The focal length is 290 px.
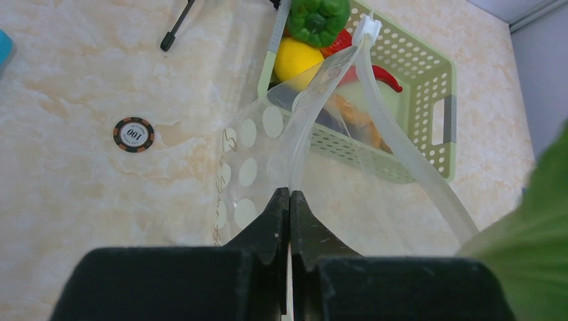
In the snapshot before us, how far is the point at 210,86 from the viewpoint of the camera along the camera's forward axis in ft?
1.191

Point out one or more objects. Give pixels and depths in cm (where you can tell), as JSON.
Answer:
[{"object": "green pepper", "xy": [318, 13], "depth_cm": 32.7}, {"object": "poker chip", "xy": [133, 134], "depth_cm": 31.2}, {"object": "yellow lemon", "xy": [298, 59], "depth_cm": 35.8}, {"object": "red chili", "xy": [385, 74], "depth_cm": 47.8}, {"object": "whitish zipper strip", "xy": [394, 147]}, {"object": "green mesh basket", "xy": [429, 73]}]

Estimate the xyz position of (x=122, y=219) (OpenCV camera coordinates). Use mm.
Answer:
(-168, 60, 290)

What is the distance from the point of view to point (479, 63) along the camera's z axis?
0.656m

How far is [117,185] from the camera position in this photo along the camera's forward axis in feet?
0.969

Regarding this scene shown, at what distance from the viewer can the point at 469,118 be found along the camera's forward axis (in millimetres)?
590

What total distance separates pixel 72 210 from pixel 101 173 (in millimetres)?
42

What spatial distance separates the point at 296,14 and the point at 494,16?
0.721 m

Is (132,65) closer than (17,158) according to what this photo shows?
No

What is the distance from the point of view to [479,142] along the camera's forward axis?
0.587m

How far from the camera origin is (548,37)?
0.724 metres

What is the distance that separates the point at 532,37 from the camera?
75.7 cm

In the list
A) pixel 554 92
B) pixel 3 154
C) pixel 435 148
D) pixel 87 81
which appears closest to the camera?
pixel 3 154

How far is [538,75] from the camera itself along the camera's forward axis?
2.389 feet

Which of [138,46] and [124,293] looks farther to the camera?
[138,46]

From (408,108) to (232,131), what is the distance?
32.1cm

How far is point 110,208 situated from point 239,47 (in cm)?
25.4

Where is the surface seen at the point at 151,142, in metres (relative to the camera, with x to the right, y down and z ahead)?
(-0.152, -0.020, 0.318)
